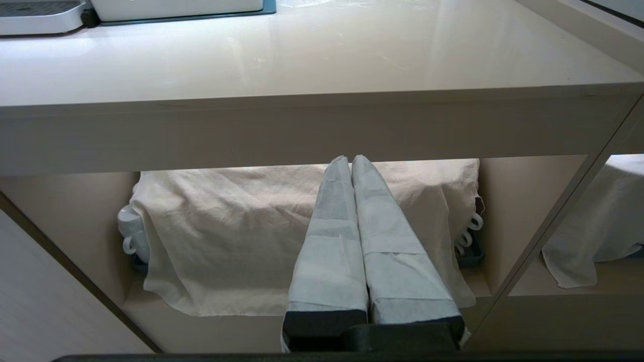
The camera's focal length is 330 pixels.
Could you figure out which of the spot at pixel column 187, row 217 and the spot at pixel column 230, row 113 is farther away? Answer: the spot at pixel column 187, row 217
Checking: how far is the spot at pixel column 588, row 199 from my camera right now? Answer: 0.668 metres
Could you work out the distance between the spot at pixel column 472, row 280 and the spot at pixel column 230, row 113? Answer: 0.623 metres
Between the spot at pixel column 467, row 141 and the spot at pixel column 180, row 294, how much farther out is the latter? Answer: 0.307 metres
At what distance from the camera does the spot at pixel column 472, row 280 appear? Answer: 0.710 metres
